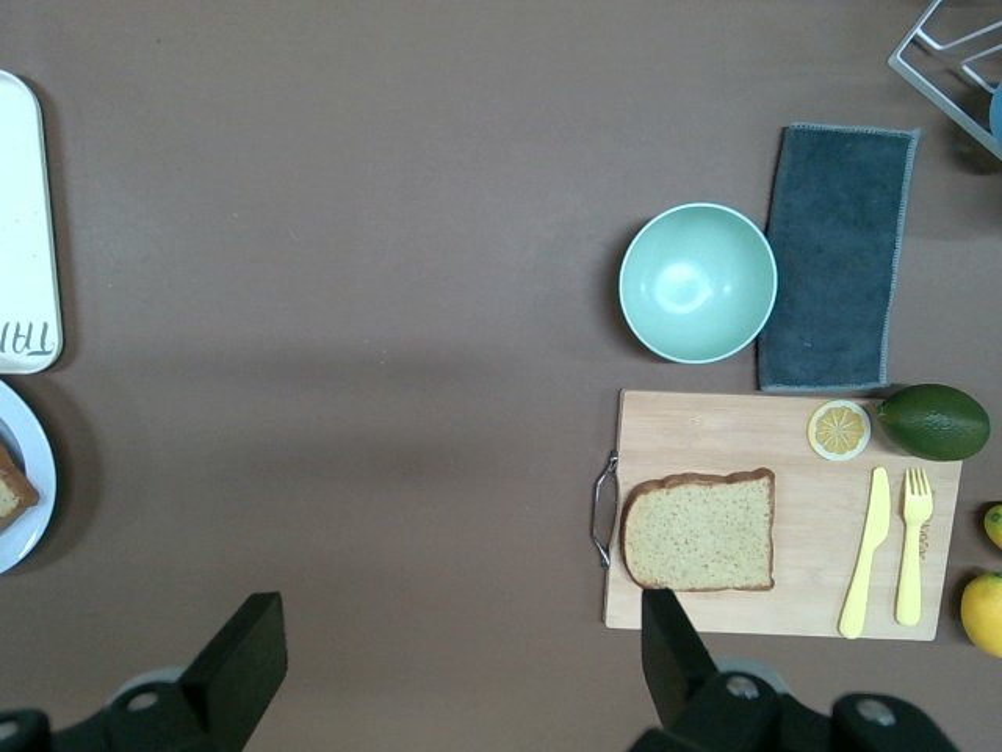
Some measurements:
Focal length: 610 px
Can the hand, opened 7.7 centimetres, get around the slice seen at x=697, y=531?
Options: No | Yes
Answer: No
What's the camera depth reading for the plate seen at x=22, y=434?
Options: 25.5 centimetres | 37.2 centimetres | 54.3 centimetres
Answer: 54.3 centimetres
please estimate depth for the cutting board
Options: 112.2 centimetres | 79.7 centimetres | 56.6 centimetres
Answer: 56.6 centimetres
Estimate how far from the lens the slice seen at x=697, y=531 is.
Options: 31.1 centimetres | 16.8 centimetres | 57.8 centimetres | 9.0 centimetres
Answer: 57.8 centimetres
